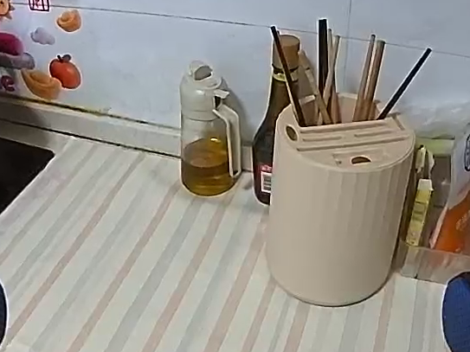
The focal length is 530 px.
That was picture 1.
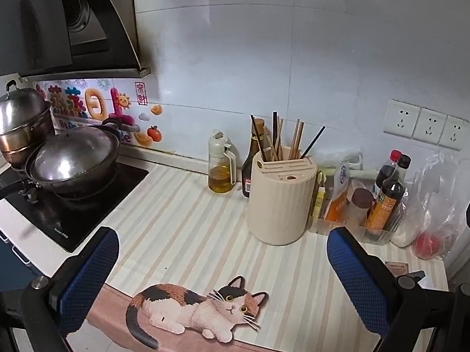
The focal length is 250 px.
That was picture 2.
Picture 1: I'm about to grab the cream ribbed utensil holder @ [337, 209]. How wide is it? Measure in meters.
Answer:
0.137 m
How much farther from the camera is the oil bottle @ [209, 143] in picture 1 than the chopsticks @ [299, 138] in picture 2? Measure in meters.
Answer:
0.146 m
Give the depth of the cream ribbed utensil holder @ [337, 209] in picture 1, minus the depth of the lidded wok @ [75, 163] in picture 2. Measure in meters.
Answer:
-0.152 m
